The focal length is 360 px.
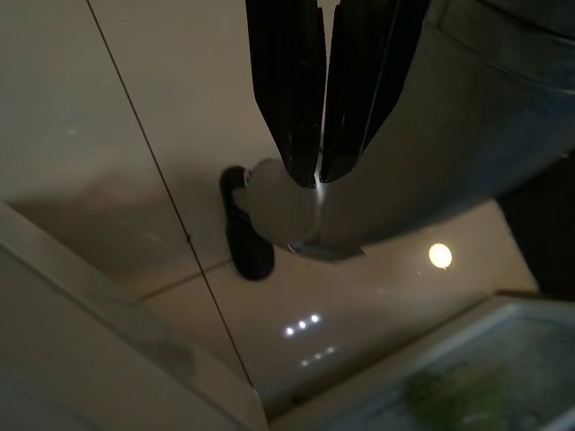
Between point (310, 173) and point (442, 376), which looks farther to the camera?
point (442, 376)

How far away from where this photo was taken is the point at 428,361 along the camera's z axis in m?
0.52

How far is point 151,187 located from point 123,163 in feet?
0.18

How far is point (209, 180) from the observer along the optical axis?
0.57 meters

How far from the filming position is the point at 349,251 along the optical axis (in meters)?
0.22

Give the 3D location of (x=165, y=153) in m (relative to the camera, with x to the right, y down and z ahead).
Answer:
(-0.192, -0.108, 0.559)

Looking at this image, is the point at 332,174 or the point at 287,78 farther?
the point at 332,174

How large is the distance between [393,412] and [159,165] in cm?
48.3

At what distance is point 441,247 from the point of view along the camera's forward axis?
2.066 ft

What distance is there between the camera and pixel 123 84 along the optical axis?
1.813ft

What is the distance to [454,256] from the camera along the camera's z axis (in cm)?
63.1

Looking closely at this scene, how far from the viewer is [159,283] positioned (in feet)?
1.77

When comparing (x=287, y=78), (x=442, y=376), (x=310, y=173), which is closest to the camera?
(x=287, y=78)

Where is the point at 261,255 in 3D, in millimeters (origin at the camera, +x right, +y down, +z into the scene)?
(-41, 54, 567)

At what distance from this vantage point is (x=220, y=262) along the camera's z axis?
22.27 inches

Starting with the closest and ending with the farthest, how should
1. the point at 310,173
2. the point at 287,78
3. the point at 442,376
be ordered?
the point at 287,78
the point at 310,173
the point at 442,376

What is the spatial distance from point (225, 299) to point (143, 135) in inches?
11.35

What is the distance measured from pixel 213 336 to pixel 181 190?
23.2cm

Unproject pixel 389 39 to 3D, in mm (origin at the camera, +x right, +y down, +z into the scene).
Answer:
(19, -34, 65)

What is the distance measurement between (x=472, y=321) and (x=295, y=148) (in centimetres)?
58.4

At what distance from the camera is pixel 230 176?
570 millimetres

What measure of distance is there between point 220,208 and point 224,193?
25 millimetres
